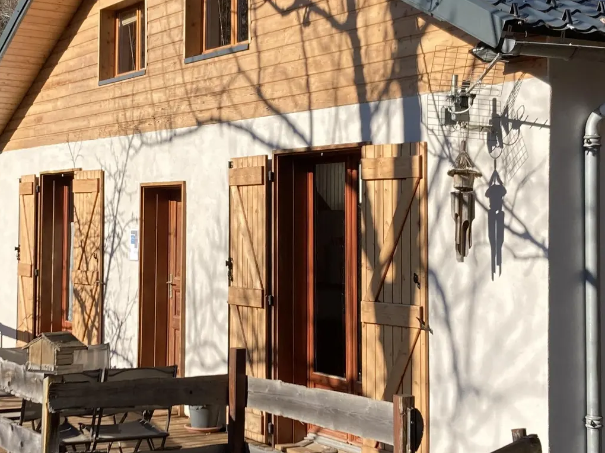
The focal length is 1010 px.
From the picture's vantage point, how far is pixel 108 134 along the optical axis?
10.1 metres

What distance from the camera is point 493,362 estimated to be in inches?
233

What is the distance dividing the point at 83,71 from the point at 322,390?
679 cm

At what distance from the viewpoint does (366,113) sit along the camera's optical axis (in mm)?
6843

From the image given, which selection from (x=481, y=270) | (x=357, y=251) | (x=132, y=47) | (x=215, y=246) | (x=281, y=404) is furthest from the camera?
(x=132, y=47)

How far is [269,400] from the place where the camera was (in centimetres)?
504

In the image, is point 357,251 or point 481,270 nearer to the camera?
point 481,270

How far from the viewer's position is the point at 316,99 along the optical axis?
7.29m

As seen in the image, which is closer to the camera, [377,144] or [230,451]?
[230,451]

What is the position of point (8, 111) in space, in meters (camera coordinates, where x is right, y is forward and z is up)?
(-3.64, 12.29, 1.43)

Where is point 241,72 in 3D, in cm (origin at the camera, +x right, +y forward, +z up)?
(-49, 814, 125)

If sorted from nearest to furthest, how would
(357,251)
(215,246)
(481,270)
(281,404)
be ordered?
(281,404) < (481,270) < (357,251) < (215,246)

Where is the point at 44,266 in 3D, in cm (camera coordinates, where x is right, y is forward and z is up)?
(-300, 1156, -47)

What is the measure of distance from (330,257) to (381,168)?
1112 millimetres

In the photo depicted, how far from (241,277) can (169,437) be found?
4.58 feet

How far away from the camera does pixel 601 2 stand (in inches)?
235

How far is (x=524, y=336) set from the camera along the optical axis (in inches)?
227

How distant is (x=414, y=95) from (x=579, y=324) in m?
1.78

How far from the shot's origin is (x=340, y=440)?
732cm

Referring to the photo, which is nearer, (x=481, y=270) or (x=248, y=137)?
(x=481, y=270)

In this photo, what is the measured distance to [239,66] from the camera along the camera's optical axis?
8178mm

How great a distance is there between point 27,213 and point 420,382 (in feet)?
22.2

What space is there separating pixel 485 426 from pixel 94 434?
2291 mm
